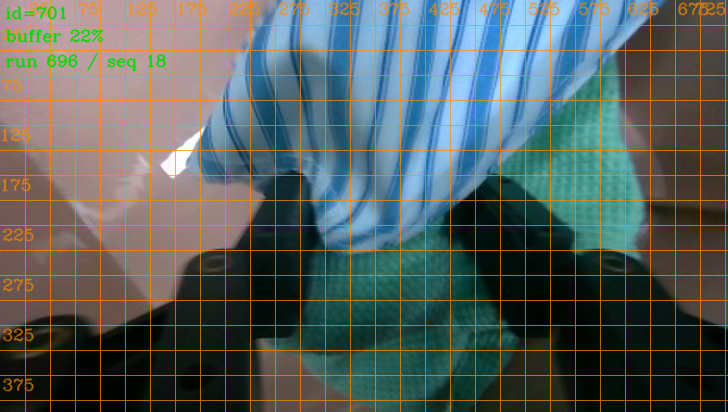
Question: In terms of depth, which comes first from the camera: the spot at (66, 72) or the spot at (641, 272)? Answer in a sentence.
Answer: Of the spot at (641, 272) and the spot at (66, 72), the one nearer the lens is the spot at (641, 272).

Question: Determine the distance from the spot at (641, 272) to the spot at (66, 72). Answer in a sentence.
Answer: Measured point to point, the spot at (641, 272) and the spot at (66, 72) are 183 millimeters apart.

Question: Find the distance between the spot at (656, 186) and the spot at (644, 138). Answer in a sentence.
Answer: The spot at (656, 186) and the spot at (644, 138) sit about 17 millimeters from each other.

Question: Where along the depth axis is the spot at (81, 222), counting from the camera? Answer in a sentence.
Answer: The range from the camera to the spot at (81, 222) is 139 millimeters.

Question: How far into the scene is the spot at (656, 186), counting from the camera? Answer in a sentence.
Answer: The range from the camera to the spot at (656, 186) is 129 millimeters.

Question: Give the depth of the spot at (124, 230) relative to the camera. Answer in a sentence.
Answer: The camera sees the spot at (124, 230) at a depth of 140 millimeters.

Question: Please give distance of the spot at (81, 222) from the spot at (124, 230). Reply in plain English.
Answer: Straight-line distance, the spot at (81, 222) to the spot at (124, 230): 16 millimeters.

